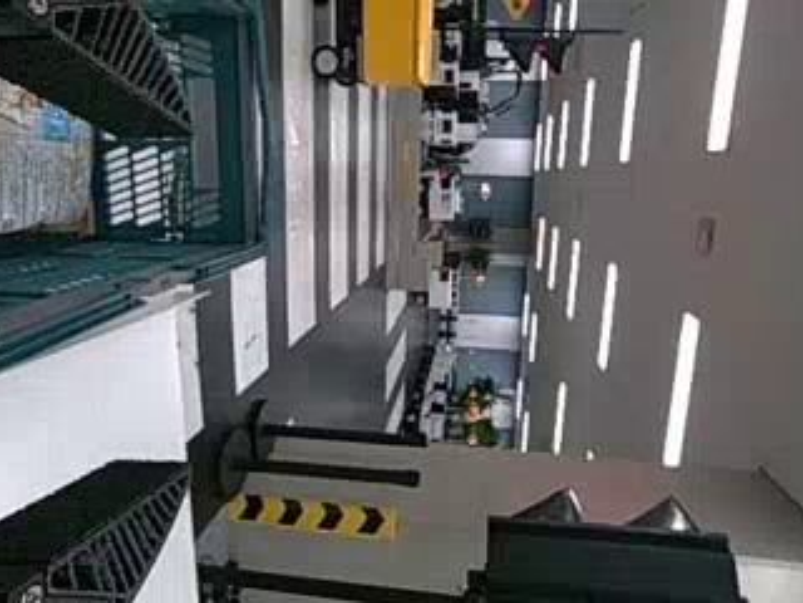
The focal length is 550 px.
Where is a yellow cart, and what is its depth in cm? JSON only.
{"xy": [377, 54], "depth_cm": 336.8}
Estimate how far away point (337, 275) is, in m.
4.294
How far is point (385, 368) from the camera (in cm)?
693.1
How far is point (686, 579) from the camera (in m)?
1.574
